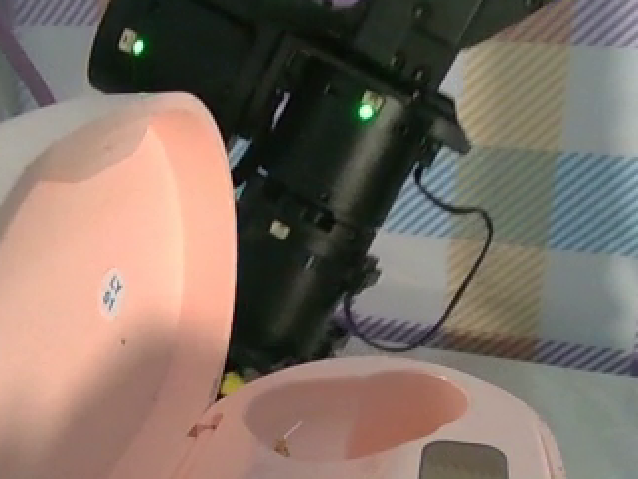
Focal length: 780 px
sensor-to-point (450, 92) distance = 69 cm
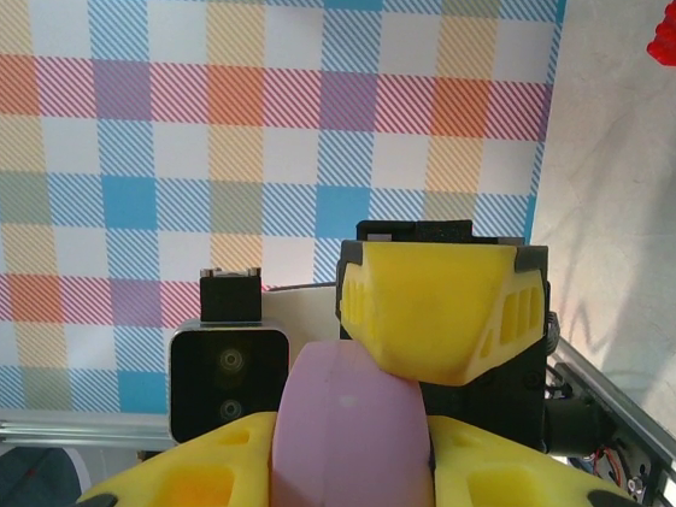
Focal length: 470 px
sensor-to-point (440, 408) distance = 16 cm
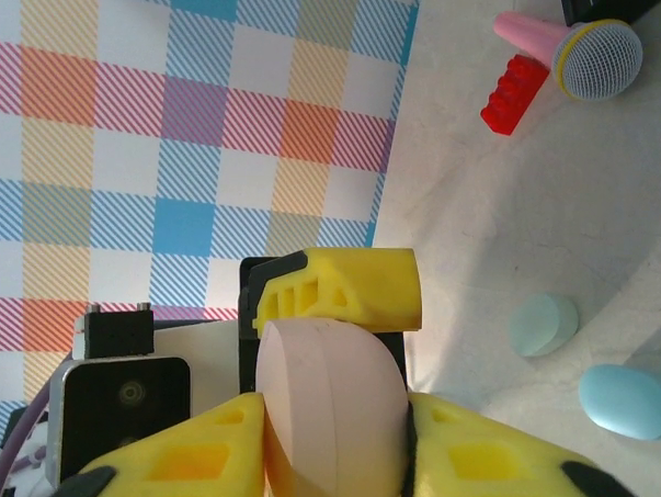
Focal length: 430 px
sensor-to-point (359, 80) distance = 69 cm
